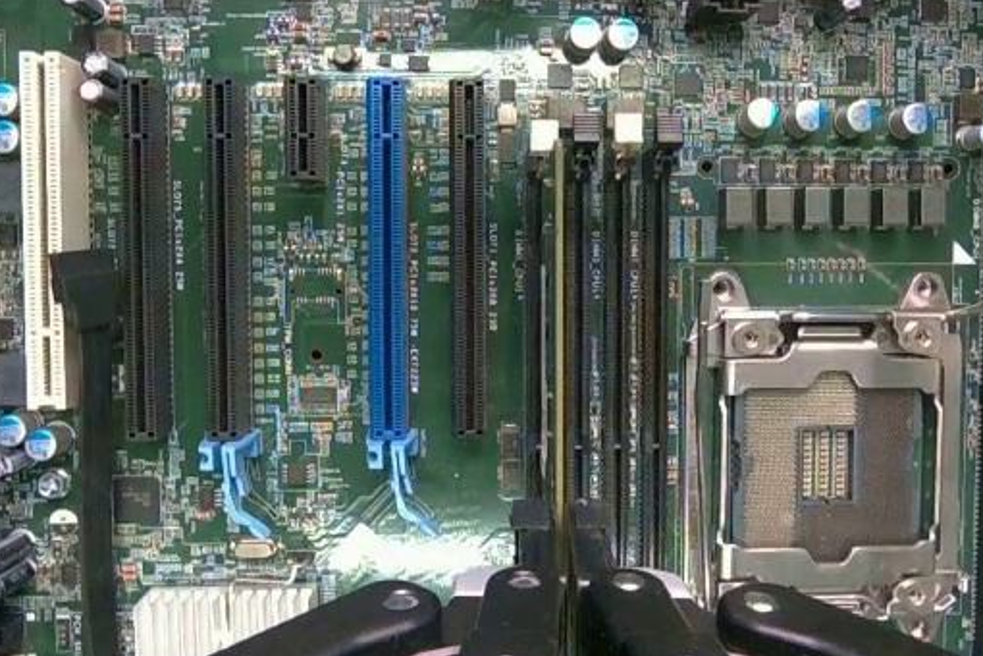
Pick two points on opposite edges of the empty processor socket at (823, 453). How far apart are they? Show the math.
True size: about 7.2 cm
Edge pixels: (702, 453), (960, 453)
Size in the image = 960 - 702 = 258 px
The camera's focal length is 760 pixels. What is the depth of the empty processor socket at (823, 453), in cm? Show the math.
Depth = focal length * true size / size in the image = 760 * 7.2 / 258 = 21.2 cm
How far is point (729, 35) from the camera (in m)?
0.201
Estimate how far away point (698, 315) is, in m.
0.201
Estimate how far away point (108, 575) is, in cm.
19.6
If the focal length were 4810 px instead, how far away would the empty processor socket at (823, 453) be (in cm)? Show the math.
Depth = focal length * true size / size in the image = 4810 * 7.2 / 258 = 134.2 cm
